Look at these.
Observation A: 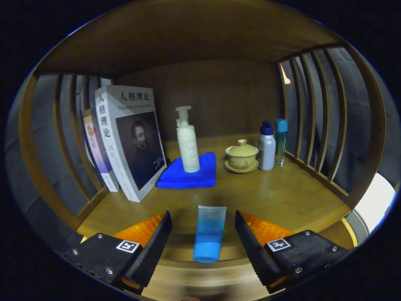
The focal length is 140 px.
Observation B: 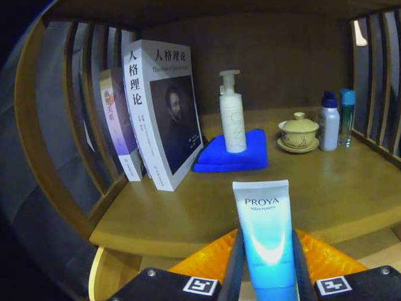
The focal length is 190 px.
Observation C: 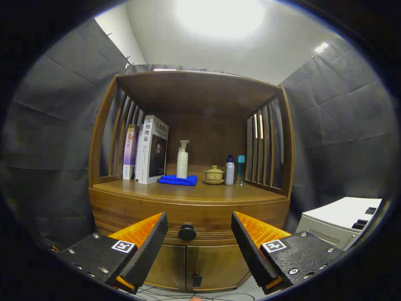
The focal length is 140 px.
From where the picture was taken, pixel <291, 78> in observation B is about 386 mm away.
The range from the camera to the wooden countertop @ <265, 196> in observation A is 229 mm.
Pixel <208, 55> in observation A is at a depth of 293 mm.
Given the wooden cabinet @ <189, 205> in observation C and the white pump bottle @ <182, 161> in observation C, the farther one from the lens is the white pump bottle.
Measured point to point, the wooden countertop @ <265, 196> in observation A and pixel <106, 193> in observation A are 369 mm apart.
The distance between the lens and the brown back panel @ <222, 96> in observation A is 371 mm.
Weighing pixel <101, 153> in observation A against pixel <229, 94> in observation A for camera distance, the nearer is pixel <101, 153> in observation A.
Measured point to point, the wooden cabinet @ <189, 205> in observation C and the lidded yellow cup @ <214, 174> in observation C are 260 mm apart.
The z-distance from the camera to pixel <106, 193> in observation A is 272 mm.
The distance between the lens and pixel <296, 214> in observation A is 163 mm.
